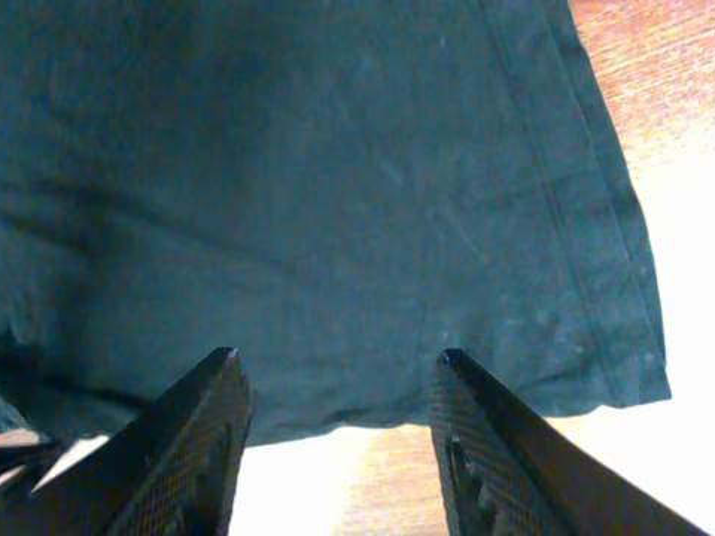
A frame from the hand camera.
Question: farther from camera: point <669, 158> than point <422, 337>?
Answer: No.

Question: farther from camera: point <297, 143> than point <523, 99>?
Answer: Yes.

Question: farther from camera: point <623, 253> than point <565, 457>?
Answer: Yes.

